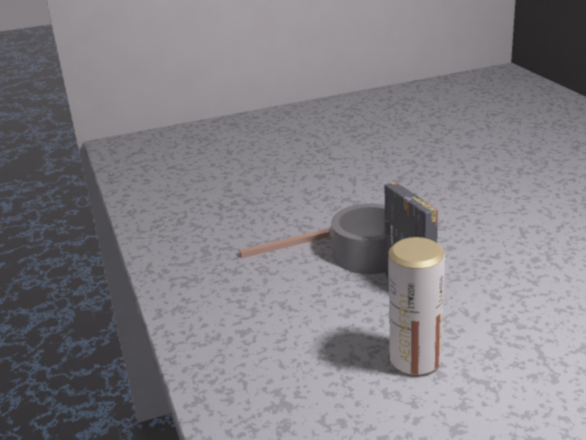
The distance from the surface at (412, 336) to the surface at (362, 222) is 282 mm.
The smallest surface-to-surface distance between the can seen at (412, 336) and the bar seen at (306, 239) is 251 mm.
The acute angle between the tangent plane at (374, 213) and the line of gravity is 0°.
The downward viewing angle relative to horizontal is 28°.
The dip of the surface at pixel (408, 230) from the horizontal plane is 90°.
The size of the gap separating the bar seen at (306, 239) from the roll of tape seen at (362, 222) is 22 mm.
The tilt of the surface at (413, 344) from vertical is 0°.
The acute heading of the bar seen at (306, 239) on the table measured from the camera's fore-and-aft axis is 72°.
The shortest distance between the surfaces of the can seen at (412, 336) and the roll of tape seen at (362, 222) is 145 mm.
